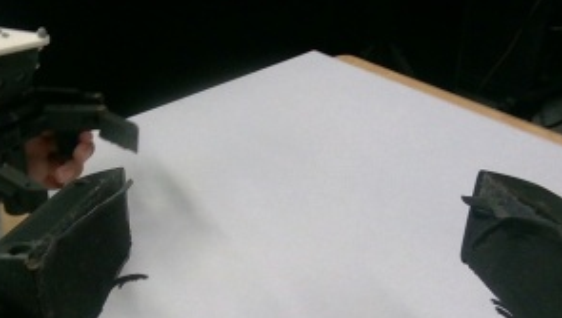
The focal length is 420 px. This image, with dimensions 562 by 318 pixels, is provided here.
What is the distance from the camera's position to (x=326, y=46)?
1627 mm

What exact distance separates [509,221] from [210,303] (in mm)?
281

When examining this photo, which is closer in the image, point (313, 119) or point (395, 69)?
point (313, 119)

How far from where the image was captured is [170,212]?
41.9 cm

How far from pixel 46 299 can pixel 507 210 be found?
0.269ft

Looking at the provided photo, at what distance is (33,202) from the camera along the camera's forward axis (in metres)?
0.25

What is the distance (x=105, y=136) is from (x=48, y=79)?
91.3cm

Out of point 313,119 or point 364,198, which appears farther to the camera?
point 313,119

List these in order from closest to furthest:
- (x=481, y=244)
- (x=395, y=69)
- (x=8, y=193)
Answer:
1. (x=481, y=244)
2. (x=8, y=193)
3. (x=395, y=69)

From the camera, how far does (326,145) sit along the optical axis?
49.2 centimetres

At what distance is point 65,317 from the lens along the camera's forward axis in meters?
0.07

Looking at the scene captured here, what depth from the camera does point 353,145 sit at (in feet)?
1.59

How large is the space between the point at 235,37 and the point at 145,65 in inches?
12.17

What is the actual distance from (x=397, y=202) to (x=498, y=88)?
142.4 cm

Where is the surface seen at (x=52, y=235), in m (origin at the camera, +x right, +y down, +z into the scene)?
(-0.037, 0.012, 0.064)

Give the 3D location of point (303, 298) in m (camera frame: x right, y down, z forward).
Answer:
(0.017, 0.108, 0.319)

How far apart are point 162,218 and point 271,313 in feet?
0.53

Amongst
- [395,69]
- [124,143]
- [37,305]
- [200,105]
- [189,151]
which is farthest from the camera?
[395,69]

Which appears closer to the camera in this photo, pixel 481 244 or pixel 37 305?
pixel 37 305

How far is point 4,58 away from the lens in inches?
11.39

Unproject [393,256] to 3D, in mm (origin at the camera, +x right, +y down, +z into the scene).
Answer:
(92, 81, 346)

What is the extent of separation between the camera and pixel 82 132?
34.1 centimetres

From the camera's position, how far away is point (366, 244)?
0.36 meters
